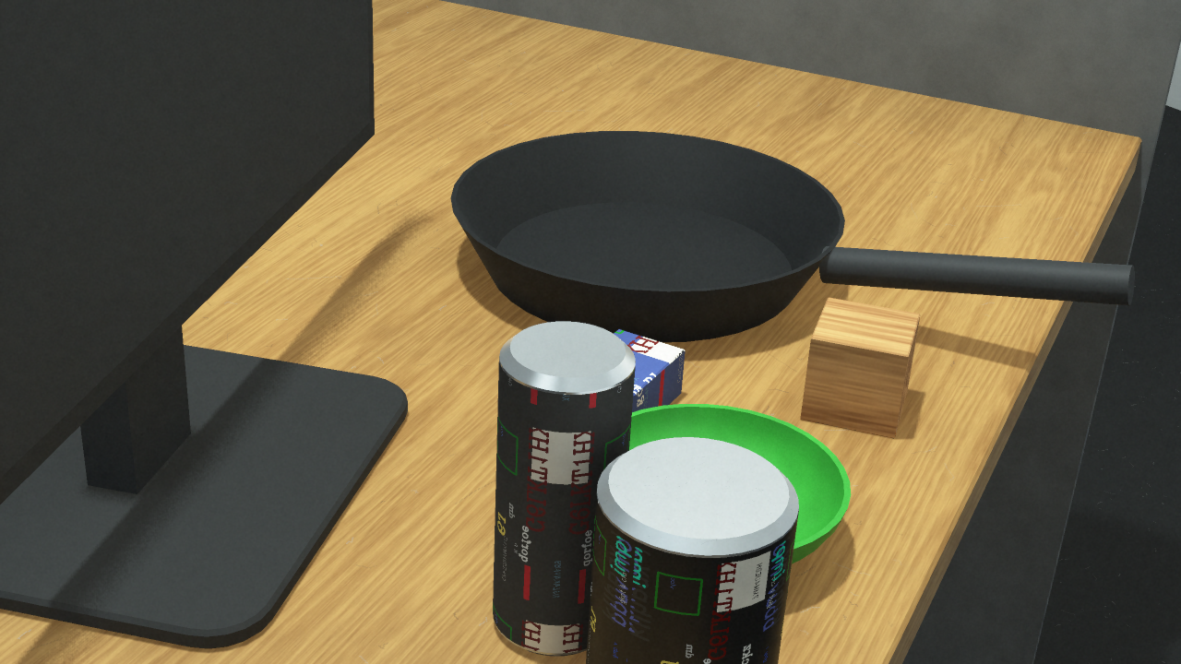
### Can you tell how far the pan @ [699, 238] is from the camera? I need it in inches. Reply in plain English.
Roughly 39.9 inches.

### Can you tell how far the surface at [314, 176] is from the camera? I need it in inches. Reply in plain English.
Roughly 33.5 inches.

### Can you tell how far the surface at [238, 301] is from the camera? I need it in inches. Reply in plain English.
Roughly 36.0 inches.

### Can you tell how far the can @ [554, 476] is from the camera? I need it in inches. Reply in plain English.
Roughly 23.8 inches.

